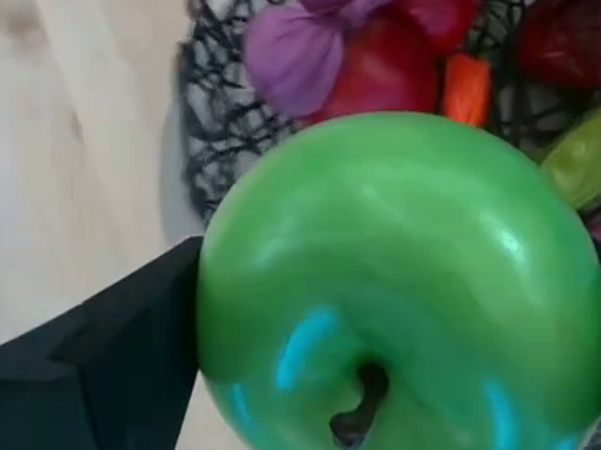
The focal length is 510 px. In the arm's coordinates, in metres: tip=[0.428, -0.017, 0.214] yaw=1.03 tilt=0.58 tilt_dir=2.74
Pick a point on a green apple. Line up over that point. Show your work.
Green apple: pixel (406, 289)
Going straight down, the gripper lands at: (375, 261)
Gap right in the picture ≈ 0.005 m
Gap up in the picture ≈ -0.006 m
Picture right, in the arm's axes = (cos(yaw), sin(yaw)) = (cos(1.03), sin(1.03)) = (0.515, 0.857)
Picture up, in the arm's axes = (-sin(yaw), cos(yaw)) = (-0.857, 0.515)
Move = gap right · picture right + gap up · picture up = 0.005 · (0.515, 0.857) + (-0.006) · (-0.857, 0.515) = (0.008, 0.001) m
New position = tip + move = (0.428, -0.017) + (0.008, 0.001) = (0.436, -0.016) m
Distance to move = √(0.008² + 0.001²) = 0.008 m
Lined up to begin with (within 0.02 m)? 0.008 < 0.02, so yes
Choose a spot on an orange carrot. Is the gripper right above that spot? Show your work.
Orange carrot: pixel (465, 89)
Going straight down, the gripper lands at: (375, 261)
Gap right in the picture ≈ 0.051 m
Gap up in the picture ≈ 0.096 m
Picture right, in the arm's axes = (cos(yaw), sin(yaw)) = (cos(1.03), sin(1.03)) = (0.515, 0.857)
Picture up, in the arm's axes = (-sin(yaw), cos(yaw)) = (-0.857, 0.515)
Move = gap right · picture right + gap up · picture up = 0.051 · (0.515, 0.857) + 0.096 · (-0.857, 0.515) = (-0.056, 0.093) m
New position = tip + move = (0.428, -0.017) + (-0.056, 0.093) = (0.372, 0.076) m
Distance to move = √((-0.056)² + 0.093²) = 0.109 m
Lined up (within 0.02 m)? 0.109 ≥ 0.02, so no
